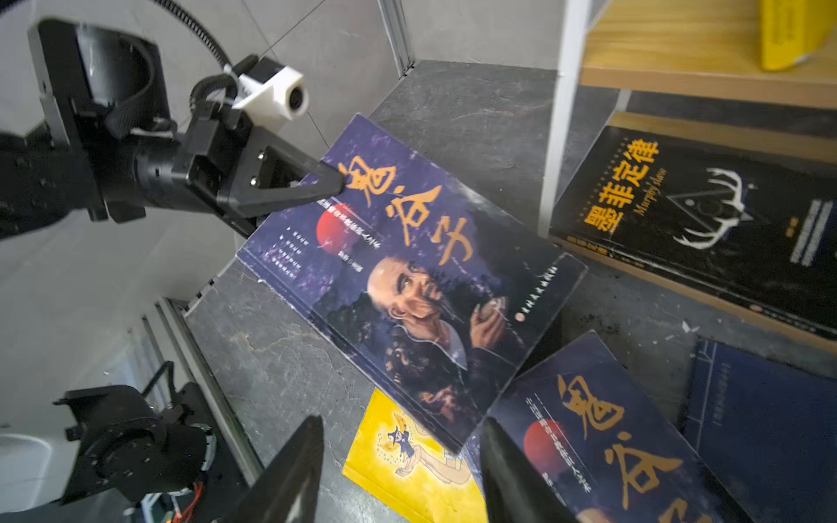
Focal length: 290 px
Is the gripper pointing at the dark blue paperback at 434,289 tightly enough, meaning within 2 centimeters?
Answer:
No
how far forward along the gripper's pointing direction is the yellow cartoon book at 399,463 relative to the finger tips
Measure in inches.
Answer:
4.2
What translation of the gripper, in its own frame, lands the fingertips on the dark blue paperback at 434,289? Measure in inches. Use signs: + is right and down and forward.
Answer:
1.1, 1.0, 4.8
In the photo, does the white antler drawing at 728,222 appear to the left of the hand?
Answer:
No
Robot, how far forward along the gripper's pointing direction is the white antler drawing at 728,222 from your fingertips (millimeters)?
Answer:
179
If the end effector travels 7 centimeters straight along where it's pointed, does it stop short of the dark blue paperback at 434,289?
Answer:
Yes
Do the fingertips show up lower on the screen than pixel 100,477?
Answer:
No
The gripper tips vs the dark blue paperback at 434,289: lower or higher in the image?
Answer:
Lower
